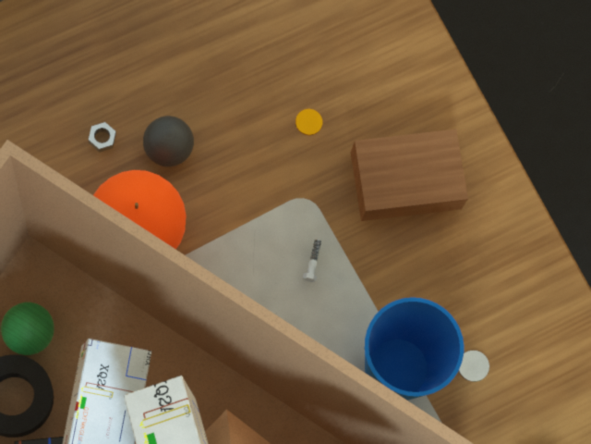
Could you check if the bolt at (x=312, y=263) is closer to the camera than 1 m?
=> no
What's the z-distance of the ball at (x=27, y=328) from the camera?
=> 1.40 m
What is the distance between the camera and the nut at (x=100, y=129)?
=> 1.48 m
What's the depth of the spot at (x=511, y=123) in this frame?
=> 2.24 m
